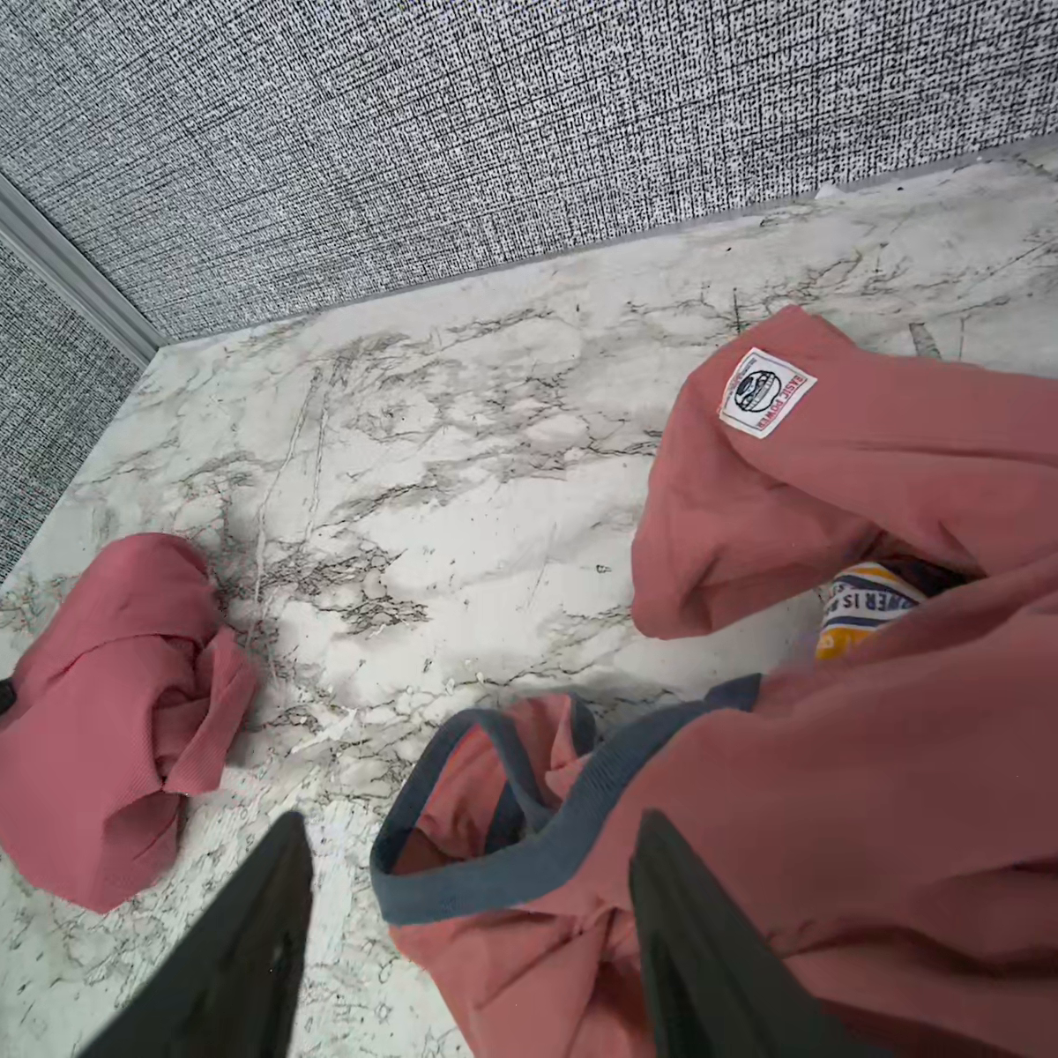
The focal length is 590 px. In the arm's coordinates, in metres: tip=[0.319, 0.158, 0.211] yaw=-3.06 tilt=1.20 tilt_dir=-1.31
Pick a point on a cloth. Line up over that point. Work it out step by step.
Cloth: pixel (131, 681)
Going straight down, the gripper lands at: (681, 952)
Offset right in the picture: about -0.270 m
Offset up in the picture: about 0.127 m
Picture right, in the arm's axes = (cos(yaw), sin(yaw)) = (cos(-3.06), sin(-3.06)) = (-0.997, -0.082)
Picture up, in the arm's axes = (-sin(yaw), cos(yaw)) = (0.082, -0.997)
Move = offset right * picture right + offset up * picture up = -0.270 * (-0.997, -0.082) + 0.127 * (0.082, -0.997) = (0.280, -0.104) m
New position = tip + move = (0.319, 0.158) + (0.280, -0.104) = (0.599, 0.054) m
Distance to move = sqrt(0.280^2 + (-0.104)^2) = 0.299 m
Already lined up (within 0.02 m)? 0.299 >= 0.02, so no
